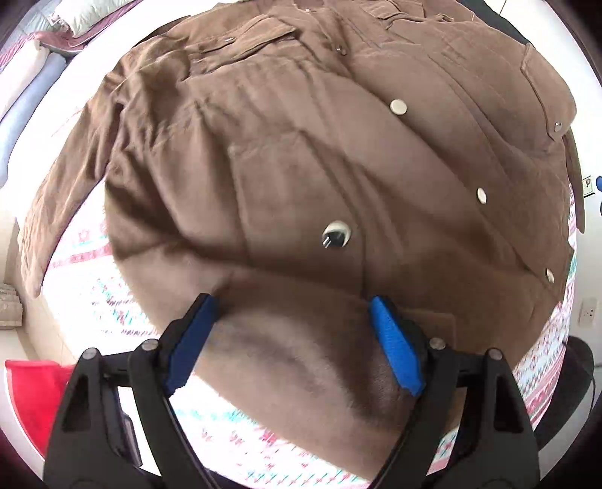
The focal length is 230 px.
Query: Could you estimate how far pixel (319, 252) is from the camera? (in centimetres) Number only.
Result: 13.1
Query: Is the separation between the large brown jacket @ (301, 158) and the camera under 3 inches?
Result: No.
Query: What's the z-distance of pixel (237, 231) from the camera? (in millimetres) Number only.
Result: 137
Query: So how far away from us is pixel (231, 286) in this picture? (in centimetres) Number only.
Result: 12.0
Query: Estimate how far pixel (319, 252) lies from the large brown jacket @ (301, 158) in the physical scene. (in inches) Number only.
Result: 2.4
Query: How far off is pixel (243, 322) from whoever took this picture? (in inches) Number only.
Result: 4.5
